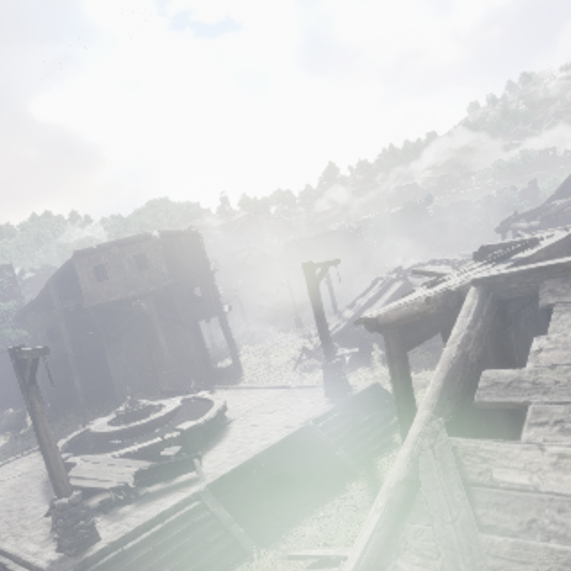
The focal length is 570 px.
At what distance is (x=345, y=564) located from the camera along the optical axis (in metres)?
6.44

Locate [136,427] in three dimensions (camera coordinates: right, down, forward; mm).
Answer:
(-4826, 4689, 18369)

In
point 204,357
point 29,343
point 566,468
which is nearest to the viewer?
point 566,468

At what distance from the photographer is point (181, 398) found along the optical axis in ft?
73.3

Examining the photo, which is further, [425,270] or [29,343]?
[29,343]

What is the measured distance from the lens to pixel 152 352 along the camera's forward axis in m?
35.0

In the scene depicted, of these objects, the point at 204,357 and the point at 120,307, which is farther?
the point at 204,357

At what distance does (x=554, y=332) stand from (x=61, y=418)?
1332 inches

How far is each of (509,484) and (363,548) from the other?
1.82 metres

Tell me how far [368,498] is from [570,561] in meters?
10.0

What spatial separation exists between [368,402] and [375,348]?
36.7 ft

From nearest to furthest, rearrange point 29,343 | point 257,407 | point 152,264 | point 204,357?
point 257,407, point 152,264, point 204,357, point 29,343

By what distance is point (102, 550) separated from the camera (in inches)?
481

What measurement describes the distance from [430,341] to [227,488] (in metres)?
17.2

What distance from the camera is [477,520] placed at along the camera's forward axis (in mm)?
6000

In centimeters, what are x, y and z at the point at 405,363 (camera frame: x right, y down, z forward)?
(234, 156, 1093)

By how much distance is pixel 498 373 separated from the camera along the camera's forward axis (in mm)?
7578

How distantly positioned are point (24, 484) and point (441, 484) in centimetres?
1675

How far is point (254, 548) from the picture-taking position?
43.8 ft

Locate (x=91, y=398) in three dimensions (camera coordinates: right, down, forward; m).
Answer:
(-13.15, 7.90, 38.76)

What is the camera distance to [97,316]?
109ft

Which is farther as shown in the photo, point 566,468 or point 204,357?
point 204,357

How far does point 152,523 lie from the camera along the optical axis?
13150 mm
